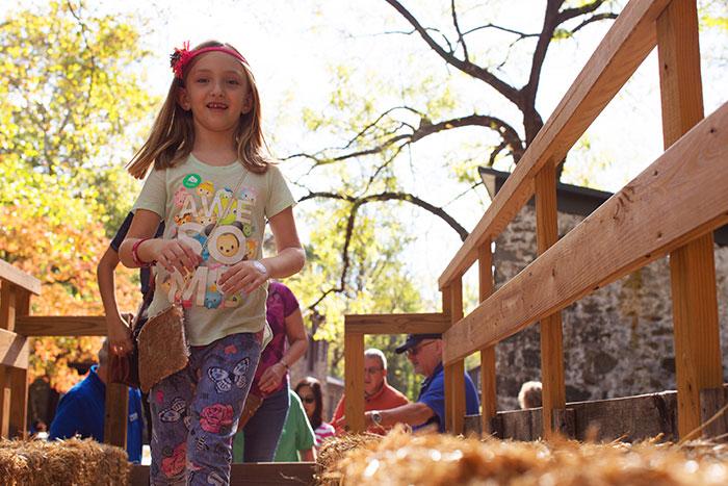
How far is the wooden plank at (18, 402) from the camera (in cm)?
516.0
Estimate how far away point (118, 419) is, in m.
5.168
